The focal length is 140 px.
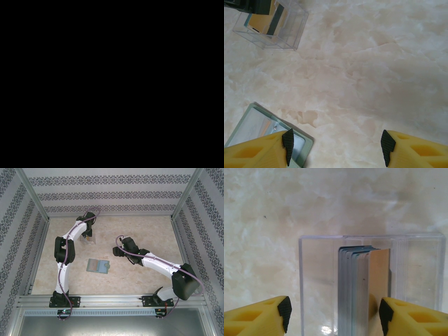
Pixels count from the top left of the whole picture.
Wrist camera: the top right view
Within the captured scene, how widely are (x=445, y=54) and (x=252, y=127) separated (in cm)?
35.8

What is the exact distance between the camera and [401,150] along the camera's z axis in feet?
0.217

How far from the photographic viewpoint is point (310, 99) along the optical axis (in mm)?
253

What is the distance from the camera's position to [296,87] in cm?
26.9

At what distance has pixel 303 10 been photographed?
339 millimetres

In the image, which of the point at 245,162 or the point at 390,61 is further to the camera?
the point at 390,61

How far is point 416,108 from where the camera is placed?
0.203 metres

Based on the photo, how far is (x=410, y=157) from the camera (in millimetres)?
59

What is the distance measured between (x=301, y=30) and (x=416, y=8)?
0.241 meters

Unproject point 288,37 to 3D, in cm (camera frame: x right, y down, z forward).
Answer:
(-11.1, -11.1, 32.0)

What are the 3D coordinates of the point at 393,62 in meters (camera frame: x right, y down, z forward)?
(0.098, -0.039, 0.236)

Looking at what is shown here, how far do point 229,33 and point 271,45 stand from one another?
6.73 inches

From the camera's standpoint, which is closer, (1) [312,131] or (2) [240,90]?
(1) [312,131]

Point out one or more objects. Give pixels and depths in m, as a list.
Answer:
- orange-yellow card (259,21): 0.281 m

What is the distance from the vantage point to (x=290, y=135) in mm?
89

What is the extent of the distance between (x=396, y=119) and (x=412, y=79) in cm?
6.8

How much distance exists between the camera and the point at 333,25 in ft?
0.975

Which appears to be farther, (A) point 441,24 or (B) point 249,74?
(B) point 249,74
